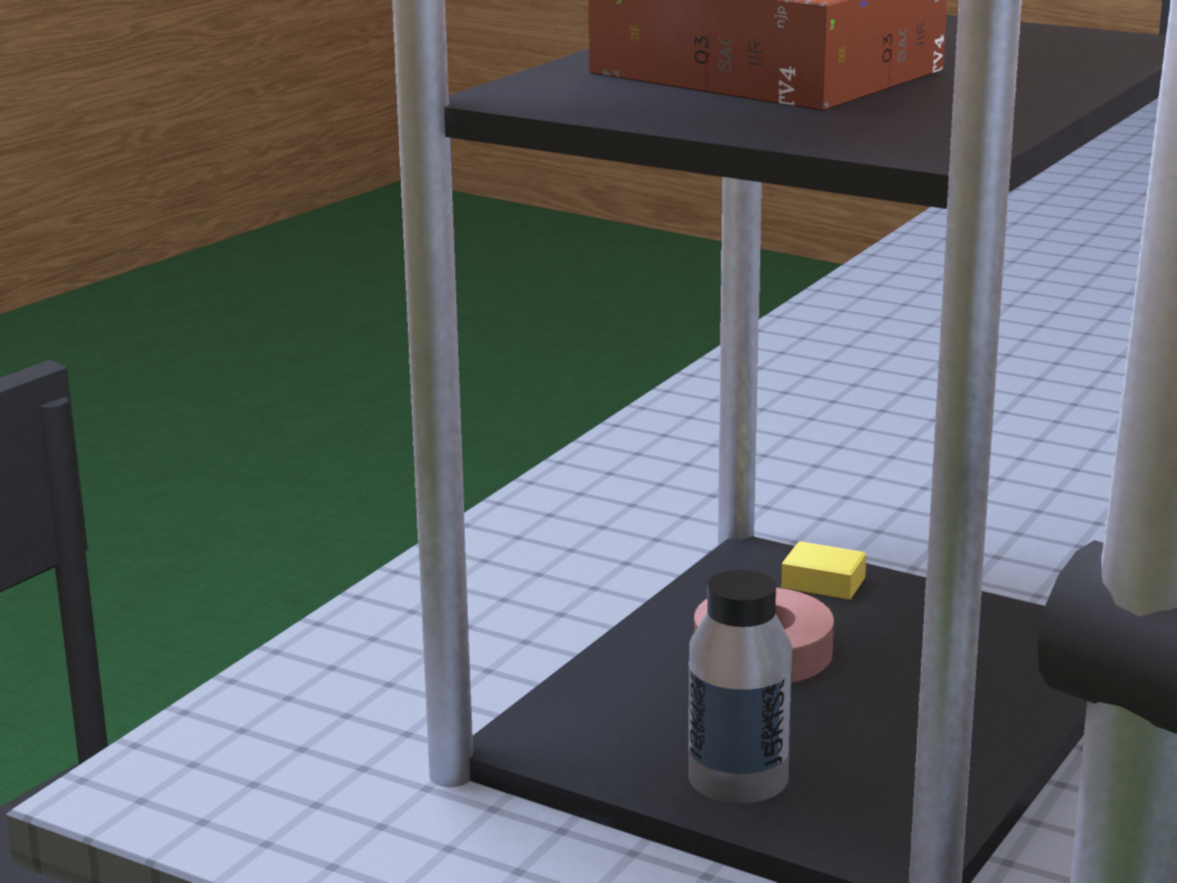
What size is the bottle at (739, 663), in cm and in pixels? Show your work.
Actual span ~ 10.4 cm
Endpoints: (737, 803), (742, 570)
Span in pixels = sqrt((742 - 737)**2 + (803 - 570)**2) = 233 px
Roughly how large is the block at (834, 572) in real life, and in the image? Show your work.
Actual span ~ 4.4 cm
Endpoints: (782, 563), (864, 577)
Span in pixels = sqrt((864 - 782)**2 + (577 - 563)**2) = 83 px
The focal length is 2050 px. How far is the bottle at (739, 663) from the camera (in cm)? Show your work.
Distance from the camera = focal length * actual span / span in pixels = 2050 * 10.4 / 233 = 91.5 cm
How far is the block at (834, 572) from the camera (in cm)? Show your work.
Distance from the camera = focal length * actual span / span in pixels = 2050 * 4.4 / 83 = 108.7 cm
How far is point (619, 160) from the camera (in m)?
0.795
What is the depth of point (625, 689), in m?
1.005
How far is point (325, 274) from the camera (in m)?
4.808
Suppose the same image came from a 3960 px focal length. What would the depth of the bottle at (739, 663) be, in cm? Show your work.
Distance from the camera = focal length * actual span / span in pixels = 3960 * 10.4 / 233 = 176.8 cm
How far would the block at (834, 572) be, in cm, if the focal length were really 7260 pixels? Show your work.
Distance from the camera = focal length * actual span / span in pixels = 7260 * 4.4 / 83 = 384.9 cm
